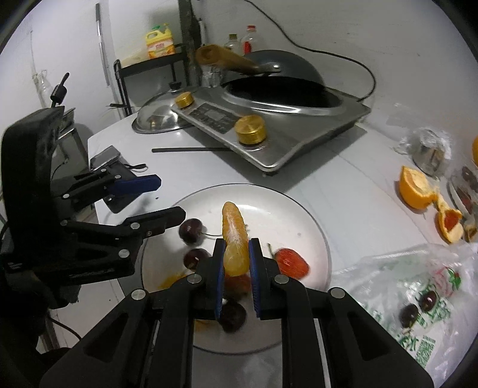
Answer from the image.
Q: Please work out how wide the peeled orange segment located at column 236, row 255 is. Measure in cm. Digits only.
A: 1.6
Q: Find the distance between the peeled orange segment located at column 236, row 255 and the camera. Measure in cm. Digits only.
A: 10.9
